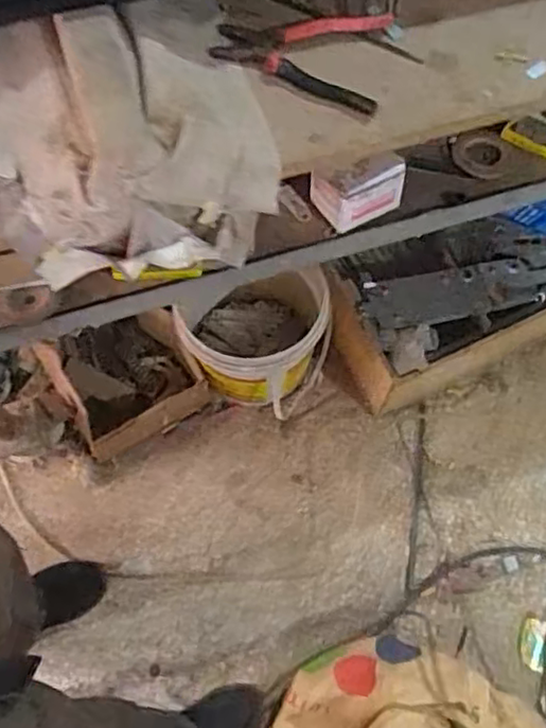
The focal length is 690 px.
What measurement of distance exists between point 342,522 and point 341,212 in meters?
0.666

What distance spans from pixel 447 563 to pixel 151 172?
104.9 cm

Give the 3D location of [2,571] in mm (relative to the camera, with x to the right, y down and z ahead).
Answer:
(-305, 233, 779)

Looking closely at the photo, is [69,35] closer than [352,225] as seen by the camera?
Yes

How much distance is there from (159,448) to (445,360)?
613 millimetres

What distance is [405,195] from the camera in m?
1.120

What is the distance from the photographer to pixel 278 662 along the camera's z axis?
4.233ft

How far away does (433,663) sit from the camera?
1.170m

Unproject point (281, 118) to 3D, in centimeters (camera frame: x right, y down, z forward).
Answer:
(0.9, -25.7, 71.0)

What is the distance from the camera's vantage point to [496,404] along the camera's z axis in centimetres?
150.6

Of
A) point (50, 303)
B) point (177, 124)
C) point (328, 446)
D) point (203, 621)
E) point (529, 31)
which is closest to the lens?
point (177, 124)

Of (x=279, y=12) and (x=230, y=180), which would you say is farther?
(x=279, y=12)

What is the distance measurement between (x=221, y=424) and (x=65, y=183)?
89.2cm

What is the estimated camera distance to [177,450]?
144.8 cm

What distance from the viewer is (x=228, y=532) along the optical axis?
138.8 centimetres

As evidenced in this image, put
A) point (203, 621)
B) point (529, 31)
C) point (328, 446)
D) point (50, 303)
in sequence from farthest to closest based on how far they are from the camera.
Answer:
point (328, 446)
point (203, 621)
point (50, 303)
point (529, 31)

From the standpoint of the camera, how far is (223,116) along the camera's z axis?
2.182 ft

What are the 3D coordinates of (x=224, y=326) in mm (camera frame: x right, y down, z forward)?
(-108, -83, 1508)

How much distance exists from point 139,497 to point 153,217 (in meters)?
0.885

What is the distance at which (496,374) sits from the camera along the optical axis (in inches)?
60.21

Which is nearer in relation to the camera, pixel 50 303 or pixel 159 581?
pixel 50 303

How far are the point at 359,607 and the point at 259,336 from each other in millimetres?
583

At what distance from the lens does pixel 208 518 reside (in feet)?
4.568
